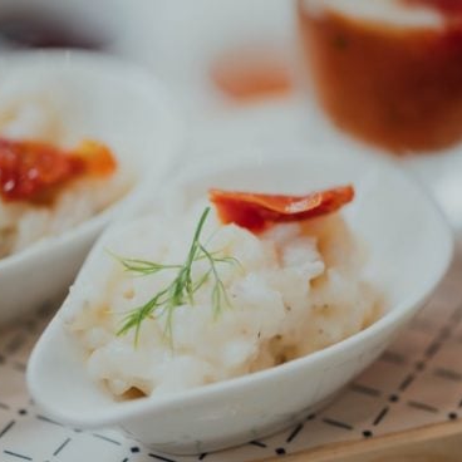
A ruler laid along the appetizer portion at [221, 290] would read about 6.7 cm.
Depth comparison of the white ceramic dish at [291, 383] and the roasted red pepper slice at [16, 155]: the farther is the roasted red pepper slice.
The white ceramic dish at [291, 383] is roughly 5.9 cm across.
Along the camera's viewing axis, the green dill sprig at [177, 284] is 37.2 cm out.
